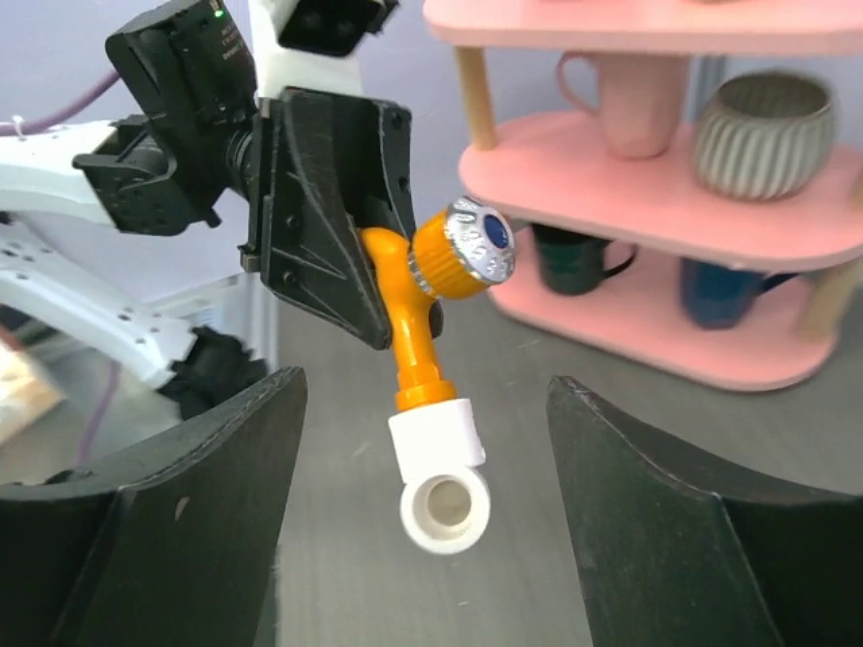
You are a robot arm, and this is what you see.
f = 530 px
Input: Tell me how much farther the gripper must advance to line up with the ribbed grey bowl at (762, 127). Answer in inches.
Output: around 11.0 inches
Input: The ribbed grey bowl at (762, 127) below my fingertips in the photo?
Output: no
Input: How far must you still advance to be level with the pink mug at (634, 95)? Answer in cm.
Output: around 37.0 centimeters
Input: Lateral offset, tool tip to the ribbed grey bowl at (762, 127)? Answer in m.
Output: right: 0.246 meters
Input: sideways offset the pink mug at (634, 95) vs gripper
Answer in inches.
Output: right: 7.0 inches
